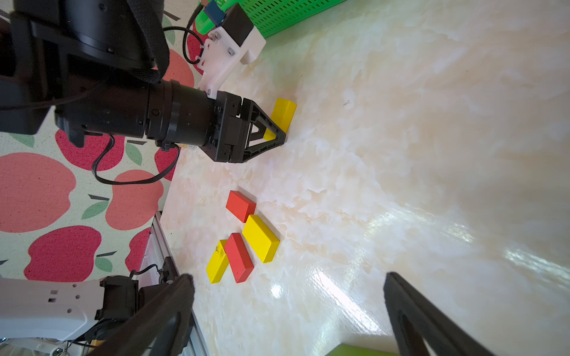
end effector lateral offset to the slanted yellow block @ <218, 262>: Left: 4.4 inches
required lateral move for the red block @ <236, 250>: Left
depth of the red block @ <236, 250>: 11.8 inches
end effector approach offset of the slanted yellow block @ <218, 262>: 6.7 inches
